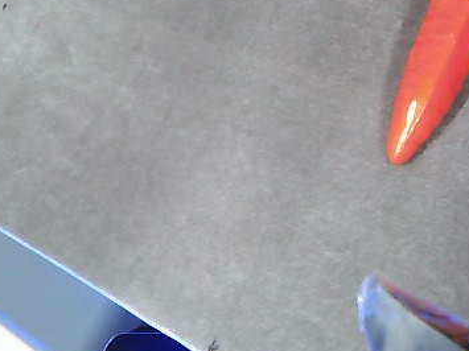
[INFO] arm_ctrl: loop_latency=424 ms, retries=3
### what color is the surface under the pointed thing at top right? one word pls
Gray

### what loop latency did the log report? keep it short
424 ms

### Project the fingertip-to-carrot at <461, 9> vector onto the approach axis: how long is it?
About 7.5 inches

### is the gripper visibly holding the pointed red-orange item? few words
no, not holding it

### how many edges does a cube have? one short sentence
A cube has 12 edges.

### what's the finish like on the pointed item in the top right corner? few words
smooth and shiny

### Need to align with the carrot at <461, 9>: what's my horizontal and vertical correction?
Right: 5.9 inches, then up: 1.7 inches

